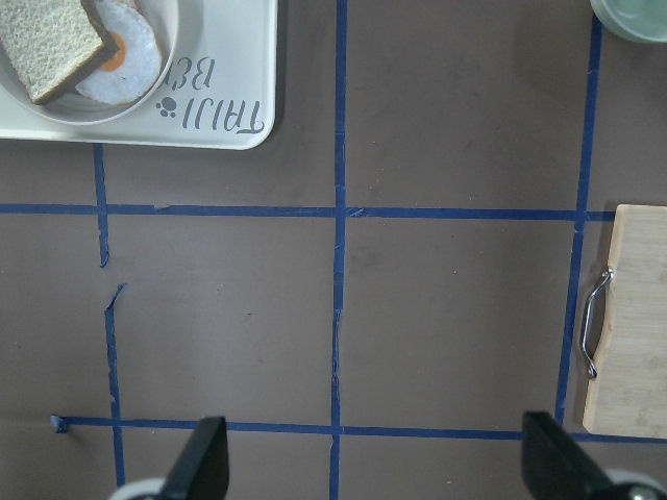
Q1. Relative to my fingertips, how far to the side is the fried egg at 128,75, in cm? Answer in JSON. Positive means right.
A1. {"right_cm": -21.3}

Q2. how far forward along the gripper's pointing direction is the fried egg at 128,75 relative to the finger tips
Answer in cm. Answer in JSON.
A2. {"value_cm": 33.0}

